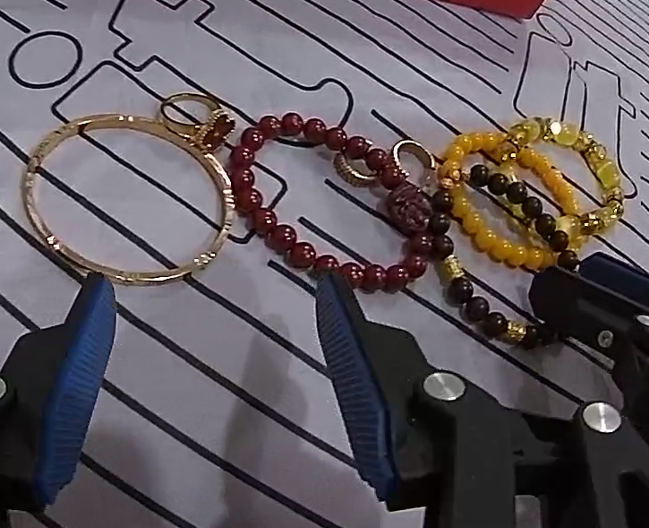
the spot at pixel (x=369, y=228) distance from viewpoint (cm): 17.5
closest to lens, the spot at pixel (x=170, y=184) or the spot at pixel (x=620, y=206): spot at pixel (x=170, y=184)
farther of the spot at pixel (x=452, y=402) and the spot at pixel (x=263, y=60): spot at pixel (x=263, y=60)
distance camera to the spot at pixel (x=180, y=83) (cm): 17.1
